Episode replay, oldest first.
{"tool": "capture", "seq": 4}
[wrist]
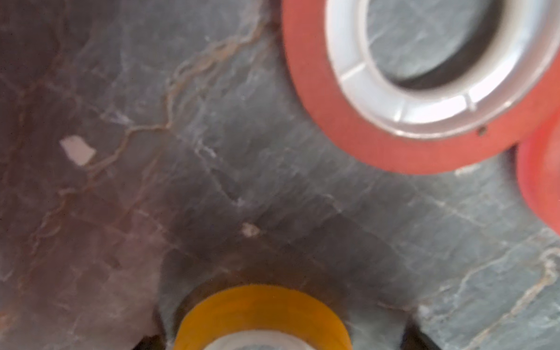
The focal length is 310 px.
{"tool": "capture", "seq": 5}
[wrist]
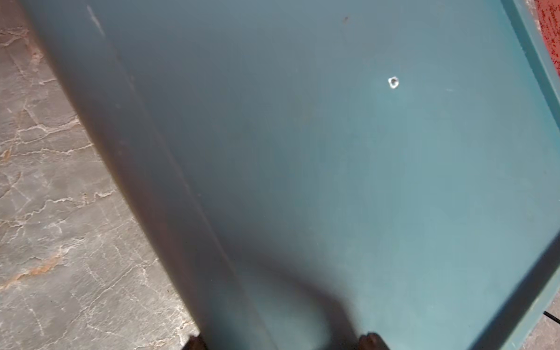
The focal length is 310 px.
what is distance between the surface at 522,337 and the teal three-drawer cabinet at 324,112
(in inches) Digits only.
4.3
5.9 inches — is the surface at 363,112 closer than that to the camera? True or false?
true
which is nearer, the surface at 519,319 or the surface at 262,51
surface at 262,51
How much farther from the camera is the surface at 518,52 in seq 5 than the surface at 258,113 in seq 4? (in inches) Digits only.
3.1
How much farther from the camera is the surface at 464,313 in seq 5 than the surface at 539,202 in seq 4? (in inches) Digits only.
1.9
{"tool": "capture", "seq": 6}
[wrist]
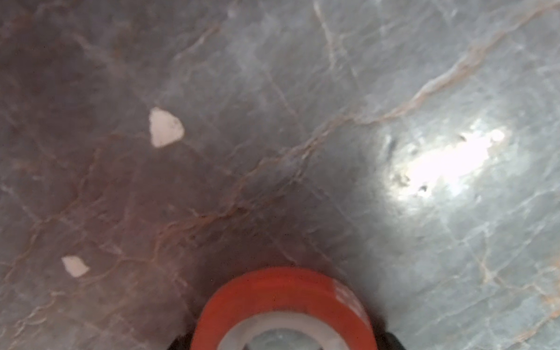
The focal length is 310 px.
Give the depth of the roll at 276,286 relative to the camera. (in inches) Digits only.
3.2
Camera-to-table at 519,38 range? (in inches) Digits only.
2.6
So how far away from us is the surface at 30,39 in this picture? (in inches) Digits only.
2.7
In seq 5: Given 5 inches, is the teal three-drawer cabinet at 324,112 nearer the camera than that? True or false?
true
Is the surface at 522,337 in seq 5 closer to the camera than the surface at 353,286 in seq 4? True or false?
false
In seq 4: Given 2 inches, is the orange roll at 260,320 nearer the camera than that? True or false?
false
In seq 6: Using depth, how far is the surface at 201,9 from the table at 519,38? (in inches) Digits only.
2.6
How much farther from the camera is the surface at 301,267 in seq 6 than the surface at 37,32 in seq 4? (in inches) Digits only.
1.0
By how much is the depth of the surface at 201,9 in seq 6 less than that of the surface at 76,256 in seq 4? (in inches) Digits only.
0.8
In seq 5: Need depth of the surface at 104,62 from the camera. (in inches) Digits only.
2.9
